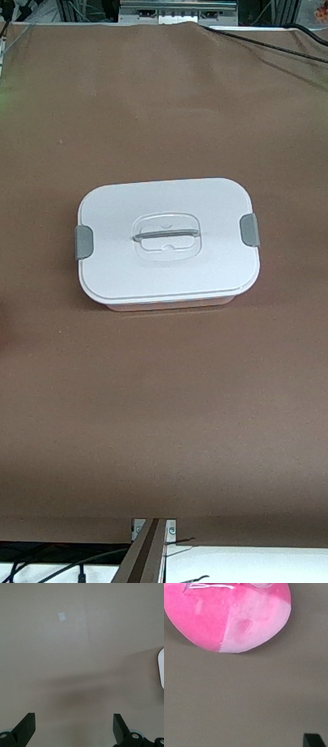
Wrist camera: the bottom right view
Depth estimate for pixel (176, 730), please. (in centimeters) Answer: Roughly 60.8 cm
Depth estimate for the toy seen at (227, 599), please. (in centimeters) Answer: Roughly 40.8 cm
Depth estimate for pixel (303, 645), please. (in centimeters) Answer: Roughly 56.4 cm
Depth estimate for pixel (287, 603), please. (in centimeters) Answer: Roughly 46.6 cm
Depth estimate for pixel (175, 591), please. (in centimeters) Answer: Roughly 43.8 cm
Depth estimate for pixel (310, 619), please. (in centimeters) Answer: Roughly 55.1 cm
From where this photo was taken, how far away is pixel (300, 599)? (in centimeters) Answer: Roughly 54.2 cm
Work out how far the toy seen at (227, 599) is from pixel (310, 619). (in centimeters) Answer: Roughly 19.5 cm
